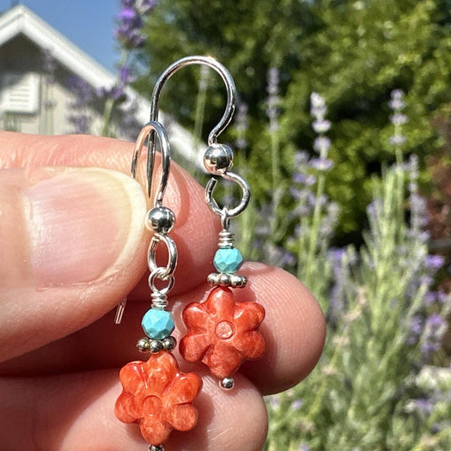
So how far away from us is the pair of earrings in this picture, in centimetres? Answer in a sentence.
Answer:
The pair of earrings appears at a camera distance of 12.9 centimetres.
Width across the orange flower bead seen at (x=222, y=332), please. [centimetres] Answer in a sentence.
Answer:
The width of the orange flower bead seen at (x=222, y=332) is 0.9 centimetres.
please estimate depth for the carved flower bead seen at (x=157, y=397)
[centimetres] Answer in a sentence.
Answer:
From the lens, the carved flower bead seen at (x=157, y=397) is about 12.5 centimetres away.
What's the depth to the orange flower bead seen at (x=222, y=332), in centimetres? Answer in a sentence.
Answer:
From where the picture was taken, the orange flower bead seen at (x=222, y=332) is about 12.6 centimetres away.
